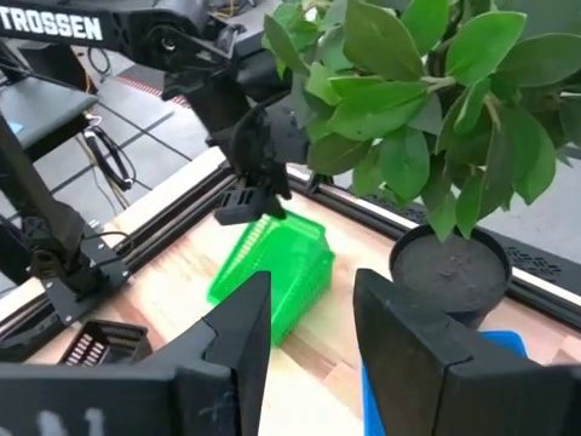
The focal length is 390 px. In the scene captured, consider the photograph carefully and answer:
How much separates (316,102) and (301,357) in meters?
0.37

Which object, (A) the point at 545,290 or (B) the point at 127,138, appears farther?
(B) the point at 127,138

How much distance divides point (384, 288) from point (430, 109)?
0.12 metres

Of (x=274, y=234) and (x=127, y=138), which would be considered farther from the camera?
(x=127, y=138)

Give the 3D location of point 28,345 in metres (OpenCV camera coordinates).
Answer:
(-0.424, 0.206, 0.613)

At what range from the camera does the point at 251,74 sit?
0.38 metres

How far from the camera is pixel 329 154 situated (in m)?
0.22

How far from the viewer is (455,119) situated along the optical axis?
0.555ft

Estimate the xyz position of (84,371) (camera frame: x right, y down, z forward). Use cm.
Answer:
(-1.9, 1.4, 3.5)

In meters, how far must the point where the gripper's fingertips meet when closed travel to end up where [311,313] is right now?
0.45

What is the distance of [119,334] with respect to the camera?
0.56 metres

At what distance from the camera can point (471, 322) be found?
0.40 meters

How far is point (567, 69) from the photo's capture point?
0.16 m

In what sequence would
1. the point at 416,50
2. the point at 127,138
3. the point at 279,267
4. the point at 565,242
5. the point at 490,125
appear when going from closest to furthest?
the point at 416,50 < the point at 490,125 < the point at 279,267 < the point at 565,242 < the point at 127,138

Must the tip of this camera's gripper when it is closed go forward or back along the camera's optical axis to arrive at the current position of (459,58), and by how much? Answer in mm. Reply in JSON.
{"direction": "forward", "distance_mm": 56}

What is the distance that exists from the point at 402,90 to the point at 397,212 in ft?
1.55

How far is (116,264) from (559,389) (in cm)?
71.9

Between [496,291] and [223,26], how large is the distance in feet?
1.26

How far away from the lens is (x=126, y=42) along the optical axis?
1.175ft

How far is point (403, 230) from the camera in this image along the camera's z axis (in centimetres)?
58.4

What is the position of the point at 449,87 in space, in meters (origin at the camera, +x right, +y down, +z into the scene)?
(0.073, -0.059, 0.182)

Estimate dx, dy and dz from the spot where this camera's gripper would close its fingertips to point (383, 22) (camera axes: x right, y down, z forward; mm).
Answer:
(30, -95, 45)

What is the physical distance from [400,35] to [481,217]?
0.10 m

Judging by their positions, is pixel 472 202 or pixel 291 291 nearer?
pixel 472 202

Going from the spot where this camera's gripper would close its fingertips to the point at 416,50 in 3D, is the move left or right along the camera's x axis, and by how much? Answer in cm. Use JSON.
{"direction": "right", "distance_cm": 4.4}

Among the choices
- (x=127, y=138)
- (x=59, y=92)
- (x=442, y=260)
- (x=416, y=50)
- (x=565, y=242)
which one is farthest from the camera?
(x=127, y=138)

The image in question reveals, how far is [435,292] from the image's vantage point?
42.5cm
